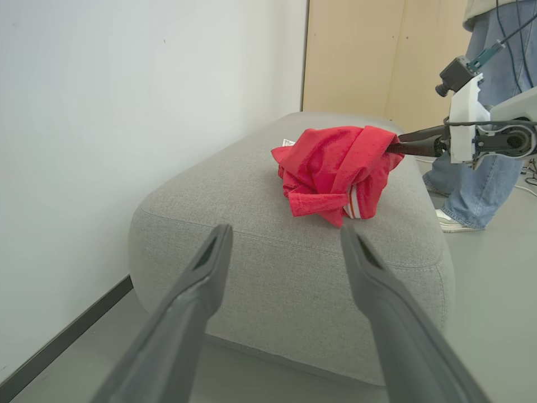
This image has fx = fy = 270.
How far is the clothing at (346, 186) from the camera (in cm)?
42.4
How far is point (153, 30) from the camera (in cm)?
68.2
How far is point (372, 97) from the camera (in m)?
2.359
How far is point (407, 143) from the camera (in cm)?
41.2
